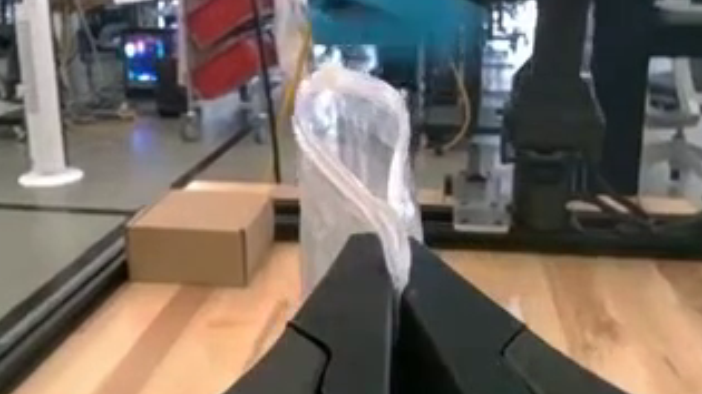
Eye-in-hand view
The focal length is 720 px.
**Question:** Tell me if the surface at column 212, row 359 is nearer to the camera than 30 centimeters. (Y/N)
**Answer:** N

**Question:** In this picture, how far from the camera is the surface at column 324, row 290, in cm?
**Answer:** 8.5 centimeters

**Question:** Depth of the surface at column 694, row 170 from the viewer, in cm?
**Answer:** 317.1 centimeters

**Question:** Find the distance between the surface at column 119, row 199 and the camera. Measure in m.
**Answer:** 3.106 meters

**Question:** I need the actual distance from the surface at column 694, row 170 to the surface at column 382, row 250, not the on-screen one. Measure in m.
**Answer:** 3.409 meters

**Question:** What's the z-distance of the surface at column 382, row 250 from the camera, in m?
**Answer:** 0.100 meters

